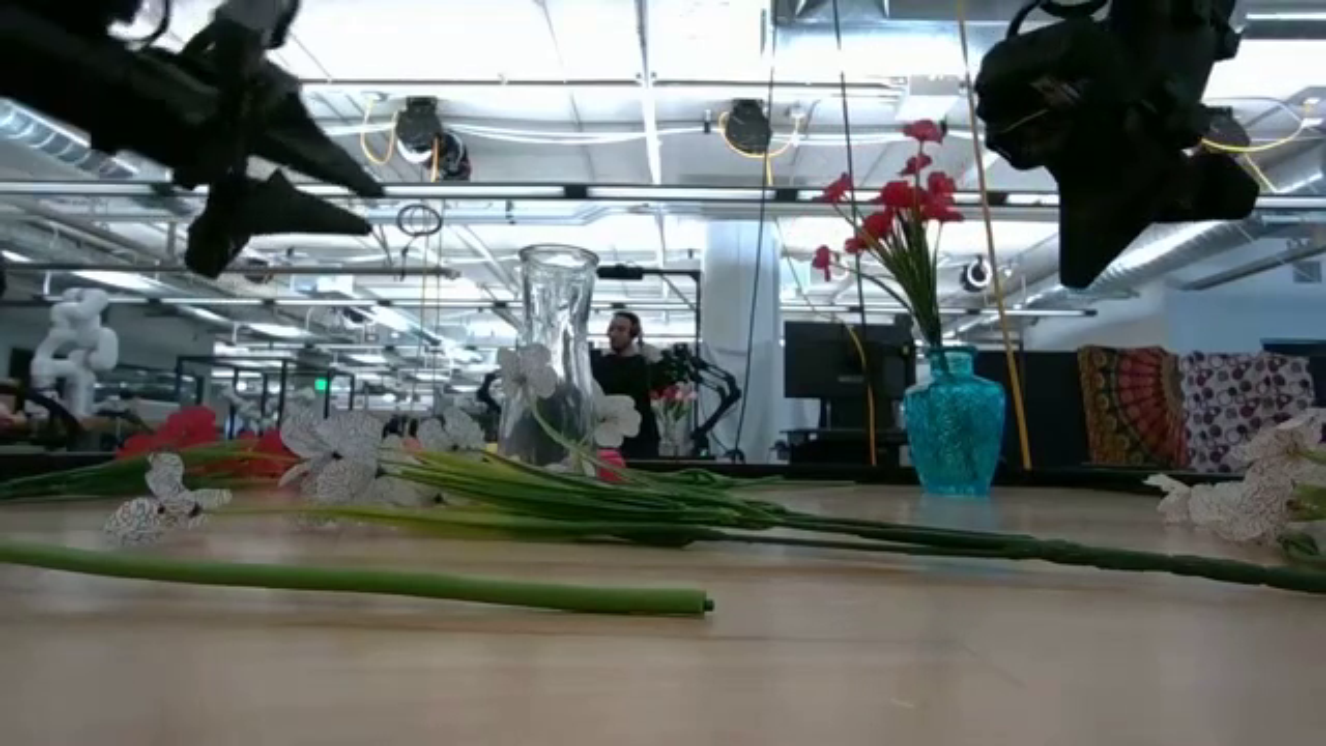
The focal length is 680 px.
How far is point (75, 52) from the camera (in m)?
0.36
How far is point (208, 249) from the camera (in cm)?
42.8
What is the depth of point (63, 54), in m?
0.36
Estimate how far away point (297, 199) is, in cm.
43.7
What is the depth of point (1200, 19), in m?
0.33
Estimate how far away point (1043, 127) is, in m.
0.40
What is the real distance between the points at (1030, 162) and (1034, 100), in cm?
5.3
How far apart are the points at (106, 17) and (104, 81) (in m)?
0.06
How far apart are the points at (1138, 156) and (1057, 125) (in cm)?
8.0
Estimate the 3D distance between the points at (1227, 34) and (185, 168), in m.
0.57
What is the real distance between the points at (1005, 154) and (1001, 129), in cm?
2.8
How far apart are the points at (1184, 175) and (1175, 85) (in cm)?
4.5
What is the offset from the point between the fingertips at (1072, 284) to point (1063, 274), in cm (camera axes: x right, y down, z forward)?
-0.4, -0.6, 0.0
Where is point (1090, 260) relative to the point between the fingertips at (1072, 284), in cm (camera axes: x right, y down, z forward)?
0.2, -1.1, -1.2
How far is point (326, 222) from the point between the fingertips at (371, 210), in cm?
2.9
